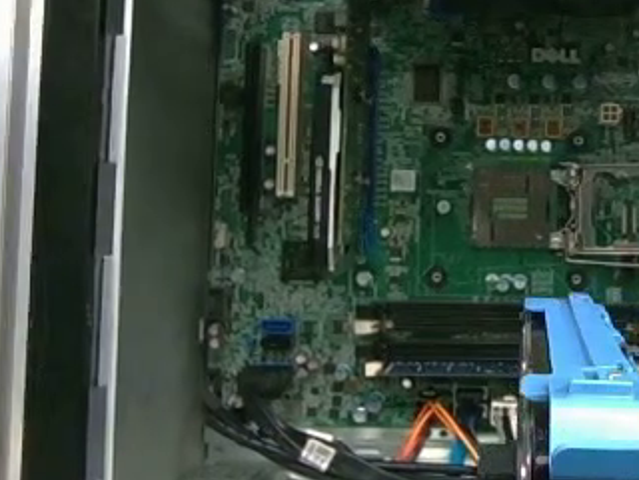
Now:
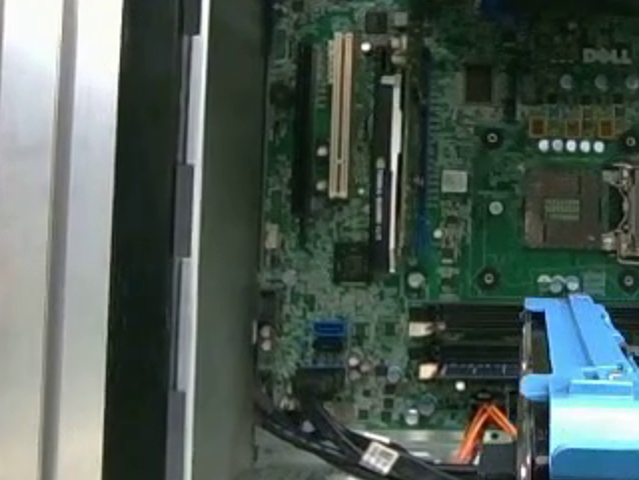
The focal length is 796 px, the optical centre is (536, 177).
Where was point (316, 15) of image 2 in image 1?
[266, 15]
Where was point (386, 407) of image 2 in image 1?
[334, 404]
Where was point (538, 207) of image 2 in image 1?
[486, 205]
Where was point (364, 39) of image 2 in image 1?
[313, 38]
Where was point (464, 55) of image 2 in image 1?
[412, 54]
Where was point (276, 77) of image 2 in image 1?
[226, 76]
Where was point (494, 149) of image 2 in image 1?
[442, 148]
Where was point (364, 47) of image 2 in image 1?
[312, 46]
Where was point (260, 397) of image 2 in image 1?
[207, 395]
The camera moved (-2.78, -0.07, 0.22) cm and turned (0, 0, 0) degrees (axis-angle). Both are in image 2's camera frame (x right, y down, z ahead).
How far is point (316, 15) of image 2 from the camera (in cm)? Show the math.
Match in image 1: (266, 15)
Lens distortion: small
Without the rotation = (266, 15) rotated by (0, 0, 0) degrees = (266, 15)
Parallax in x = 266 - 316 = -50 px
Pixels from centre = 266 - 536 = -270 px
Depth = (focal length × move right - pixels from centre × move ahead) / parallax = (796 × (-2.78) - (-270) × 0.22) / (-50) = (-2212.88 - (-59.4)) / (-50) = -2153.48 / (-50) = 43.1 cm
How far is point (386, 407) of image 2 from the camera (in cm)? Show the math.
Match in image 1: (334, 404)
Lens distortion: small
Without the rotation = (334, 404) rotated by (0, 0, 0) degrees = (334, 404)
Parallax in x = 334 - 386 = -52 px
Pixels from centre = 334 - 536 = -202 px
Depth = (focal length × move right - pixels from centre × move ahead) / parallax = (796 × (-2.78) - (-202) × 0.22) / (-52) = (-2212.88 - (-44.44)) / (-52) = -2168.44 / (-52) = 41.7 cm
